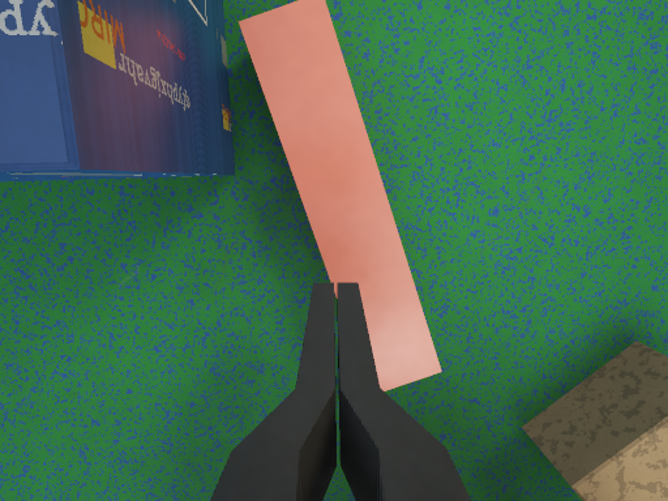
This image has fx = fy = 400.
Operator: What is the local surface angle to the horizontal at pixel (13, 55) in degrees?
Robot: ~0 degrees
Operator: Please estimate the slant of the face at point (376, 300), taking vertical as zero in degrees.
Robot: ~90 degrees
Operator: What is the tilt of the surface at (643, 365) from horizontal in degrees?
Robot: ~90 degrees
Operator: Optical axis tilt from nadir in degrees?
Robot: ~11 degrees
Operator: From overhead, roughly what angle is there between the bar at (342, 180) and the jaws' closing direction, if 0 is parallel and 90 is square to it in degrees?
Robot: ~72 degrees
